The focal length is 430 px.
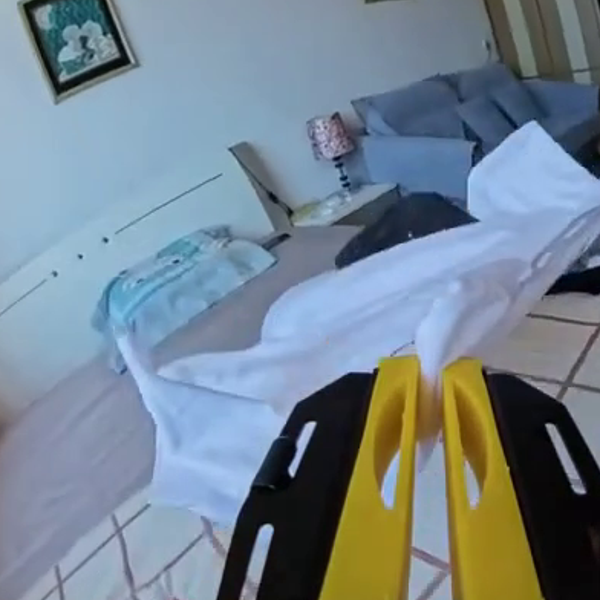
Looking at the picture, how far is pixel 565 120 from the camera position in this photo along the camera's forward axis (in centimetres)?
277.3

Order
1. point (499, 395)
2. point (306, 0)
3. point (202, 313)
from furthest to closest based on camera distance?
1. point (306, 0)
2. point (202, 313)
3. point (499, 395)

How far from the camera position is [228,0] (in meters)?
2.250

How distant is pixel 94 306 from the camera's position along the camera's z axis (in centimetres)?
200.5

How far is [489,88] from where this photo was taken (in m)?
3.041

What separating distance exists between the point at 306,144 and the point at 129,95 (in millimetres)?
1068

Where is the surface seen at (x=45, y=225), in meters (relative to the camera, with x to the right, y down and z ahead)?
(-1.238, -0.380, 1.931)

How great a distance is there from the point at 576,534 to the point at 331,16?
318.0 centimetres

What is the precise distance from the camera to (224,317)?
1.591 metres

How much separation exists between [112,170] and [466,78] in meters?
2.610

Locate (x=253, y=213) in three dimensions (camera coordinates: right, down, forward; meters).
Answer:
(-0.264, -0.472, 2.376)

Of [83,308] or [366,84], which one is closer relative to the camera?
[83,308]

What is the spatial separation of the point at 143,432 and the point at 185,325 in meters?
0.650

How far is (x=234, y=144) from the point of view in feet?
7.804

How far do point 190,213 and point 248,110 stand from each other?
2.274 feet

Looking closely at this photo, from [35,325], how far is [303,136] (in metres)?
1.785

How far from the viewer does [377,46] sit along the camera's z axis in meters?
2.782

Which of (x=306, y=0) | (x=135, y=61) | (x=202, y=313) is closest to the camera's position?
(x=202, y=313)

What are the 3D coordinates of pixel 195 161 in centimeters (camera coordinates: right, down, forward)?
(-57.1, -72.8, 224.5)

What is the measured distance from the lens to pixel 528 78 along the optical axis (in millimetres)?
3410

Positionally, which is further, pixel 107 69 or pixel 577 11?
pixel 577 11

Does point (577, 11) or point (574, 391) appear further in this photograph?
point (577, 11)

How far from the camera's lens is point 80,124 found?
1.965 meters
